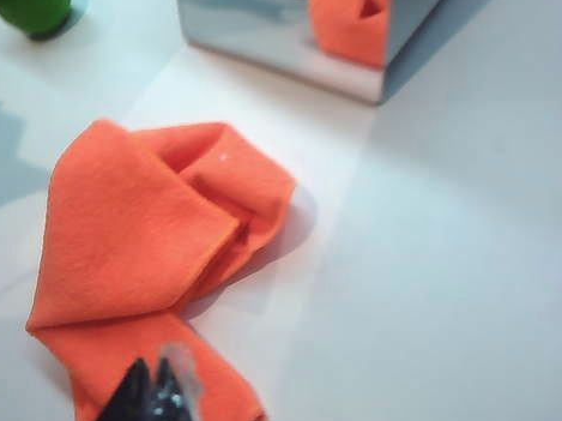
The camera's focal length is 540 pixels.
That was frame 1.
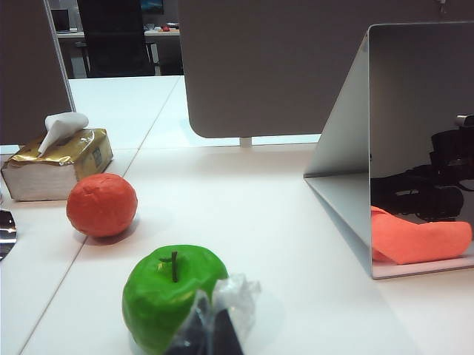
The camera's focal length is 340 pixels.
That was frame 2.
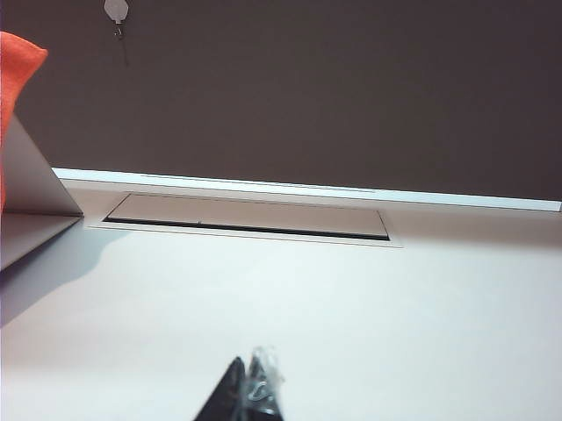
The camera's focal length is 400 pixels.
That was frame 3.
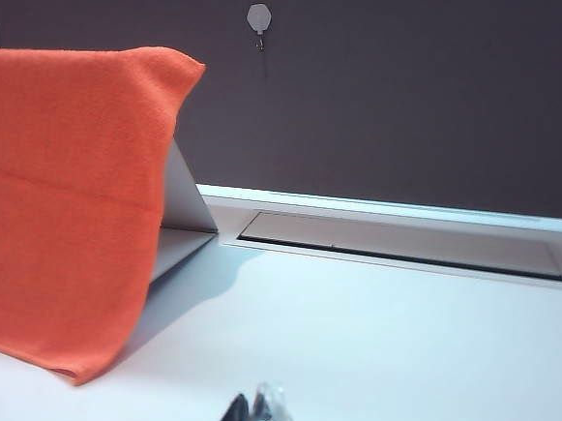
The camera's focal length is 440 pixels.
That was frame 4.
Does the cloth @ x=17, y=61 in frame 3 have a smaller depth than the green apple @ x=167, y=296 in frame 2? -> No
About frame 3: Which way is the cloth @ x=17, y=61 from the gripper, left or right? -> Left
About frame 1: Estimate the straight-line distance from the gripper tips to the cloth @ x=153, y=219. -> 258 mm
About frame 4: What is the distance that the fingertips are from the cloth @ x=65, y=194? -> 321 mm
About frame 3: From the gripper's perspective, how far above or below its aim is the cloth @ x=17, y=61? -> Up 14 mm
